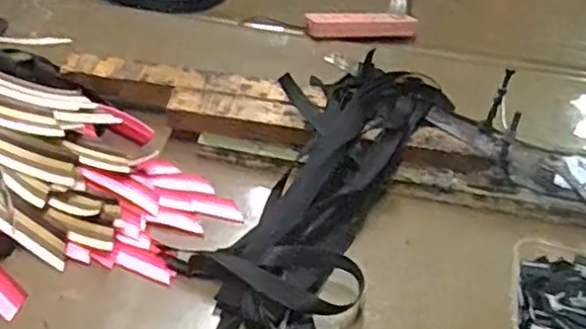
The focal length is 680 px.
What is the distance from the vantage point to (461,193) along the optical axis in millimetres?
636

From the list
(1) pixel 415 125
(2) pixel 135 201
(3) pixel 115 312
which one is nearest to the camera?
(3) pixel 115 312

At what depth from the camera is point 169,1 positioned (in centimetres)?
95.2

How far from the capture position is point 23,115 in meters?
0.589

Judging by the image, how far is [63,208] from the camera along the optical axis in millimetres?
549

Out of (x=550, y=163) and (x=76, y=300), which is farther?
(x=550, y=163)

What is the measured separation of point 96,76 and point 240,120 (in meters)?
0.157

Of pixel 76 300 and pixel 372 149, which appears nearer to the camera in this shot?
pixel 76 300

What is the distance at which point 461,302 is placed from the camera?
539 mm

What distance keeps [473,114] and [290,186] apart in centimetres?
25.5

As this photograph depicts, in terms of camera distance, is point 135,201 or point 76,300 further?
point 135,201

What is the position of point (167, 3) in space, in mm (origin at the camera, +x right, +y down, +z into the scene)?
(-171, -219, 950)

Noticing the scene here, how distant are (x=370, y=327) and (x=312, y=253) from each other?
0.086m

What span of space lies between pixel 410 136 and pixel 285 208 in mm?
148

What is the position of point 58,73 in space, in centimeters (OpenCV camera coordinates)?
(-23.0, -8.9, 68.2)

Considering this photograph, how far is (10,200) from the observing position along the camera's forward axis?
0.527 meters

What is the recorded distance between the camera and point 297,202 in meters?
0.589

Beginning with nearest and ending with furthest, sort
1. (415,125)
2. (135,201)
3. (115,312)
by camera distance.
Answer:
(115,312)
(135,201)
(415,125)

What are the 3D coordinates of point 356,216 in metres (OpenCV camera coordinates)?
(0.057, 0.047, 0.602)

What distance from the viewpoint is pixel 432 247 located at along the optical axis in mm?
583

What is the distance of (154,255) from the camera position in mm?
544

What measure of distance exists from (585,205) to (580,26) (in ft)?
2.707

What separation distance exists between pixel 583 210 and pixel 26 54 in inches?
21.54
